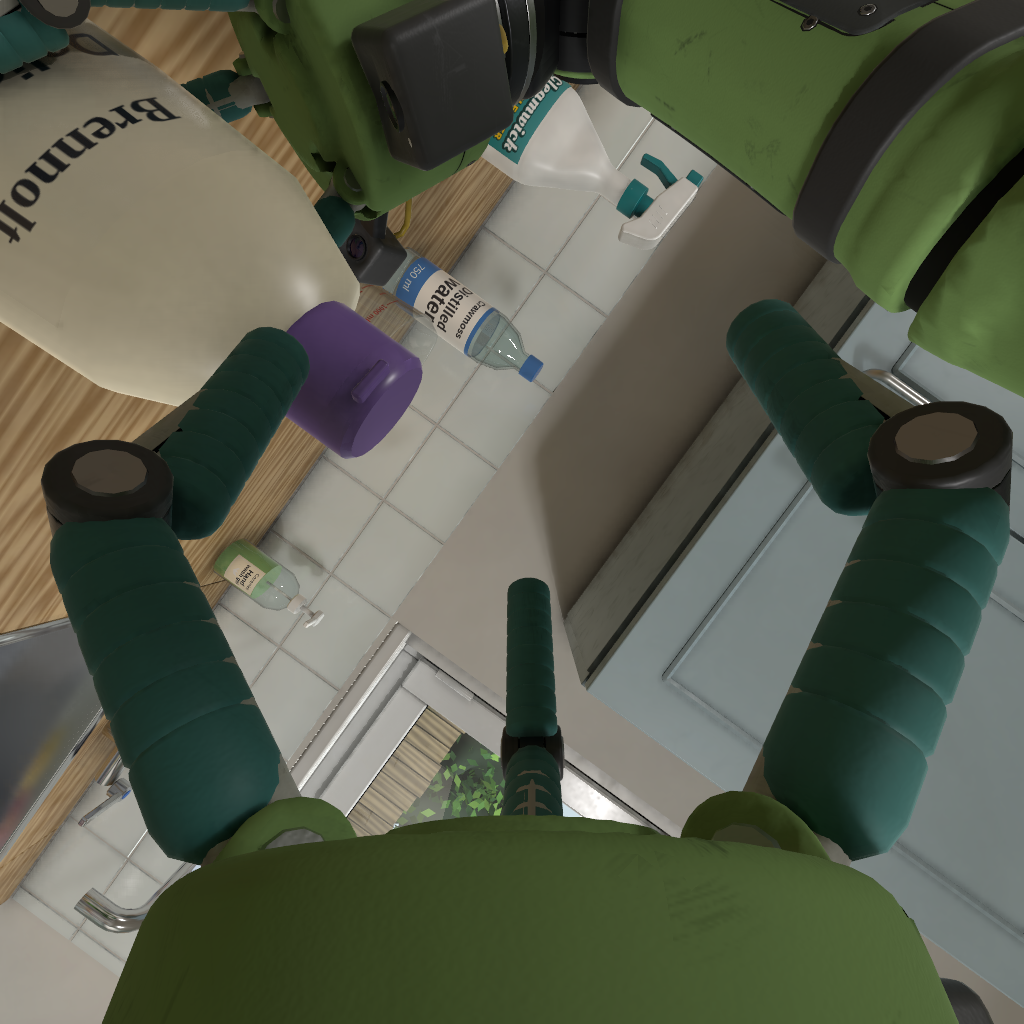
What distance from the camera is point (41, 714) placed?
0.730 meters

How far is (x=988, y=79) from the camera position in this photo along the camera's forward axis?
0.111m

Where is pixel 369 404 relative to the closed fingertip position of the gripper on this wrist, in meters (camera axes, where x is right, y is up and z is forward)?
(-0.038, 0.011, 0.000)

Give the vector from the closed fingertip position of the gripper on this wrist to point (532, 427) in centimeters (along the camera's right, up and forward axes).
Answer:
(3.1, 12.1, 70.6)

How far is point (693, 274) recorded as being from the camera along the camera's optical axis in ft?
2.693

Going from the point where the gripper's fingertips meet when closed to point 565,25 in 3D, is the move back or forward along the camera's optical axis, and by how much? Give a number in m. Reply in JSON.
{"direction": "forward", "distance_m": 0.072}

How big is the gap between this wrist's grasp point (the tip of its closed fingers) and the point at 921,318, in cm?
11.2

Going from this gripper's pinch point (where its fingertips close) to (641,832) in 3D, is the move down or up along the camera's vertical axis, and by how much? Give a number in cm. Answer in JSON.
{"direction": "down", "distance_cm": 5.0}

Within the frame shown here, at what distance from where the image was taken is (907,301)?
0.144 m

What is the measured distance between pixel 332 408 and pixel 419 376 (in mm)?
28

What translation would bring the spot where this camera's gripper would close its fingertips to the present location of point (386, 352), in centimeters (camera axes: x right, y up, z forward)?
(-3.4, 2.5, 0.4)

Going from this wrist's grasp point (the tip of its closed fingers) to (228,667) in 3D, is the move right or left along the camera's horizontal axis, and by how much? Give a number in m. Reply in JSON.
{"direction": "left", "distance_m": 0.036}

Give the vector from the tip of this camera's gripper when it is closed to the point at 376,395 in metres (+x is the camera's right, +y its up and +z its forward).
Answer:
(-0.036, 0.013, 0.000)

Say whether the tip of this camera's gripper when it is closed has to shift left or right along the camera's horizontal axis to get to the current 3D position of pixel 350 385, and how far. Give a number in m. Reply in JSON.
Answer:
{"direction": "left", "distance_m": 0.042}

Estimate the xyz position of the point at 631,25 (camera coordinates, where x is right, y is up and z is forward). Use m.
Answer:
(0.039, 0.160, 0.169)

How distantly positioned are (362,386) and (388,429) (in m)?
0.027

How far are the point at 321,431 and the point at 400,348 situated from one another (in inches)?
1.19

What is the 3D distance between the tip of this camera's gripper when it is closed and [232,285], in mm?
79

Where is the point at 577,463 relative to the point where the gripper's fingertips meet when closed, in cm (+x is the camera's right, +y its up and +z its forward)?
(10.4, 6.3, 70.5)

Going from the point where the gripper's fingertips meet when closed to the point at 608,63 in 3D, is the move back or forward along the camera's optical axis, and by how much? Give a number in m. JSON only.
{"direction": "forward", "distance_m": 0.054}
